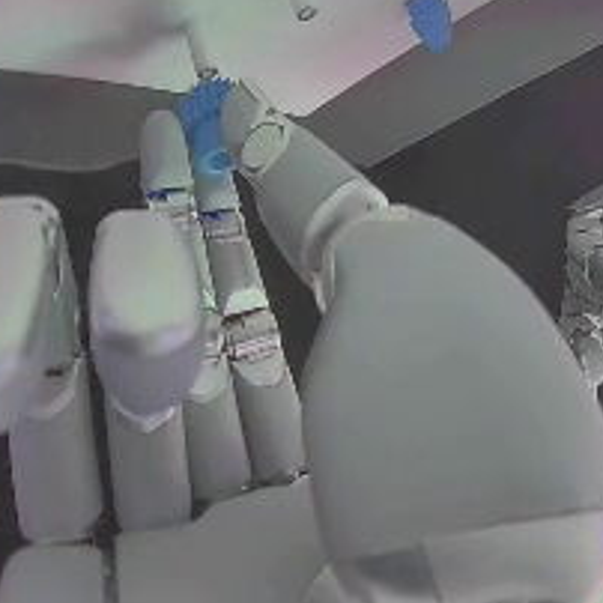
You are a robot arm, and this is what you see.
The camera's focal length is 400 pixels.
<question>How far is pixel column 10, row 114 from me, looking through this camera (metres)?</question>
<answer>around 0.129 m</answer>
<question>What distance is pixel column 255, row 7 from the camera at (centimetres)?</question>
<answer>around 14.0 cm</answer>
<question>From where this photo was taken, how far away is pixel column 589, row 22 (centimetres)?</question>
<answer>around 32.5 cm</answer>
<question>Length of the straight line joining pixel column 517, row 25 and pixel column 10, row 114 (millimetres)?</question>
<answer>around 352 mm</answer>
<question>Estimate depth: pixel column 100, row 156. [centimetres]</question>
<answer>around 20.4 cm</answer>
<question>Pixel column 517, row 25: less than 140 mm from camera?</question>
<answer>no</answer>
